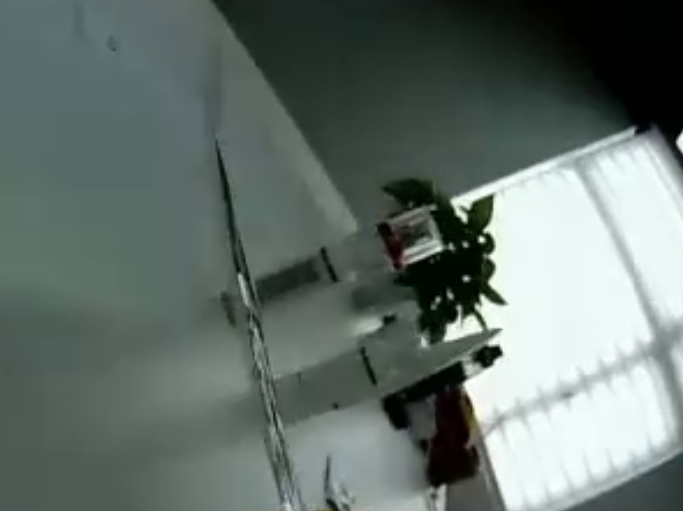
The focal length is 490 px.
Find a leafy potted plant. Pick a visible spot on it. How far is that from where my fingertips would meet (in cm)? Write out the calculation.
Where the fingertips would meet: pixel (278, 481), depth ≈ 12.4 cm
Leafy potted plant: pixel (452, 280), depth ≈ 100.8 cm
Ahead = object depth − fingertip depth = 100.8 − 12.4 = 88.4 cm
Right of the fingertips ≈ 35.3 cm
Down from the fingertips ≈ -7.5 cm
Distance = √(ahead² + right² + down²) = √(88.4² + 35.3² + (-7.5)²) = 95.5 cm
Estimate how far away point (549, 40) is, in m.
2.40
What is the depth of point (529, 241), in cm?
231.3
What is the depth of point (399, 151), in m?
2.57
